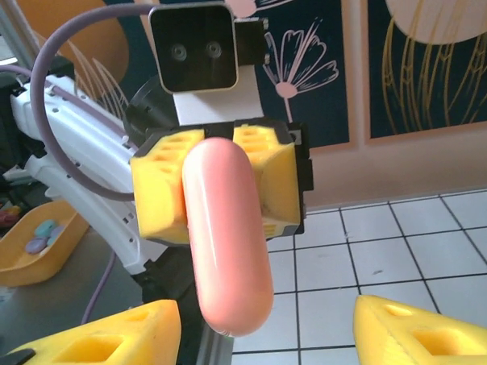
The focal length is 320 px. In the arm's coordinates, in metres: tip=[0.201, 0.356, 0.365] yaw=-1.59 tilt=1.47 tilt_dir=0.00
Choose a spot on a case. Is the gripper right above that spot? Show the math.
Case: pixel (228, 242)
Spot straight below the gripper: (264, 314)
Error right in the image ~ -0.006 m
Error up in the image ~ 0.004 m
Image right, in the arm's axes = (cos(yaw), sin(yaw)) = (cos(-1.59), sin(-1.59)) = (-0.019, -1.000)
Image up, in the arm's axes = (-sin(yaw), cos(yaw)) = (1.000, -0.019)
Move = error right * image right + error up * image up = -0.006 * (-0.019, -1.000) + 0.004 * (1.000, -0.019) = (0.004, 0.006) m
Goal = tip + move = (0.201, 0.356) + (0.004, 0.006) = (0.205, 0.362) m
Length of the move = sqrt(0.004**2 + 0.006**2) = 0.007 m
Lined up (within 0.02 m)? 0.007 < 0.02, so yes
